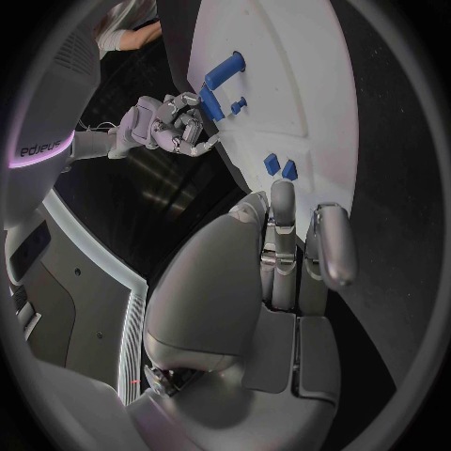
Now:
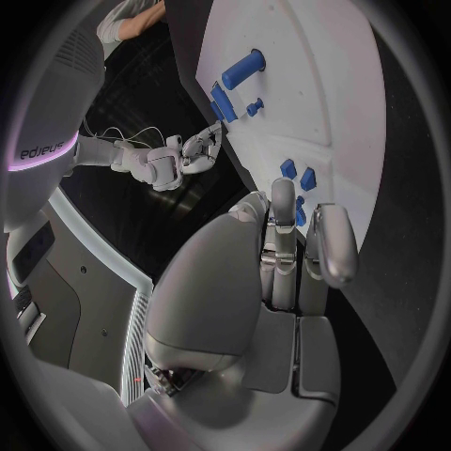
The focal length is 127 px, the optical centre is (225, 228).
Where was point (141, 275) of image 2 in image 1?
[135, 277]
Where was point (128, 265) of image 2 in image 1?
[122, 266]
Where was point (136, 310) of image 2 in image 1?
[131, 313]
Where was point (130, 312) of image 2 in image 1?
[124, 314]
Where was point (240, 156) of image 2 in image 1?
[230, 154]
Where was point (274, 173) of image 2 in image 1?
[261, 168]
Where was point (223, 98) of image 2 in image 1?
[211, 98]
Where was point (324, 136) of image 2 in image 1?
[300, 127]
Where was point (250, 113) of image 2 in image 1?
[234, 111]
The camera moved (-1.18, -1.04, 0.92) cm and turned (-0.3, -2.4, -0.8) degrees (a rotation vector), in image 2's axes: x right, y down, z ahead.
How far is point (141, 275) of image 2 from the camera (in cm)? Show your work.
Match in image 1: (135, 277)
Lens distortion: too large to triangulate
Depth by eye: about 120.1 cm
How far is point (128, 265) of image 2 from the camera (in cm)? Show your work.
Match in image 1: (122, 266)
Lens distortion: too large to triangulate
Depth by eye: about 114.4 cm
